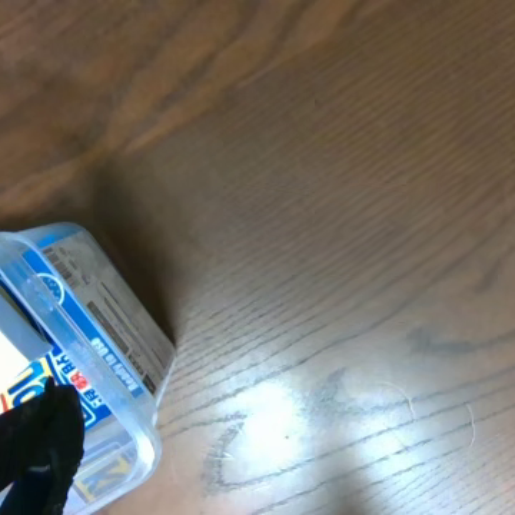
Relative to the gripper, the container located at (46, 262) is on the left.
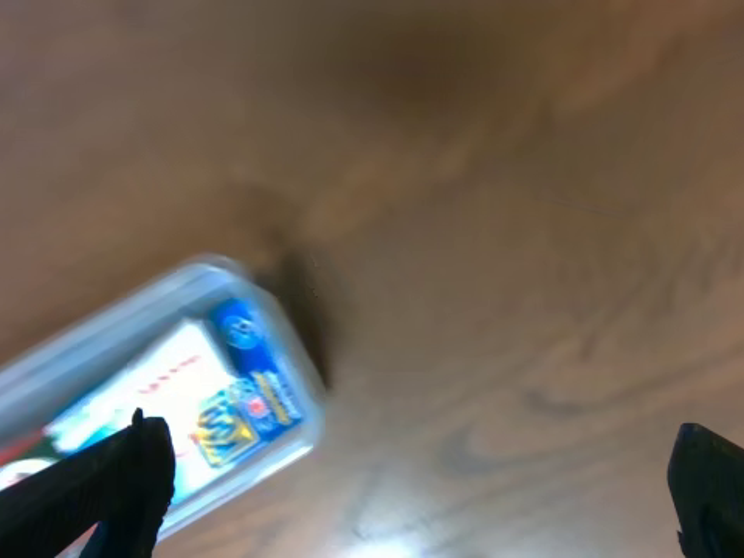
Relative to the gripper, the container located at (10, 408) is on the left.
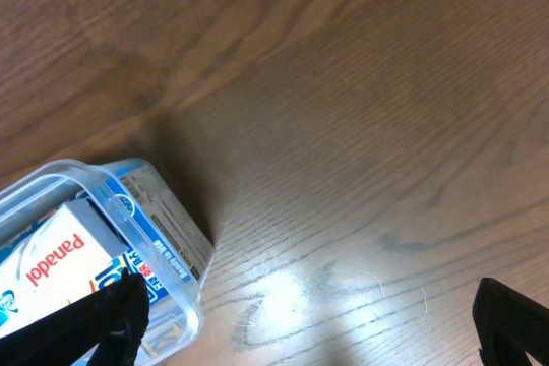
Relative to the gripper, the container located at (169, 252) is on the left.
